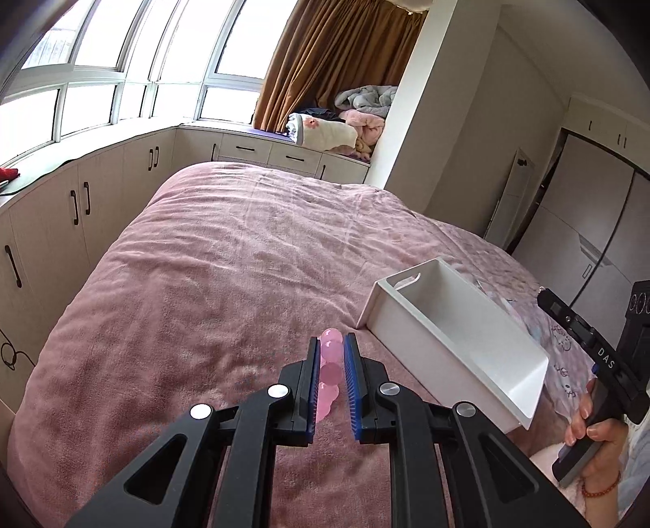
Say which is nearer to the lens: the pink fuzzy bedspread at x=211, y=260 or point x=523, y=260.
the pink fuzzy bedspread at x=211, y=260

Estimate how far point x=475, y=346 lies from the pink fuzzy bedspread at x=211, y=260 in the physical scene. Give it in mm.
~488 mm

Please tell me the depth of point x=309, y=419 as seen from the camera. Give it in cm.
~7.1 cm

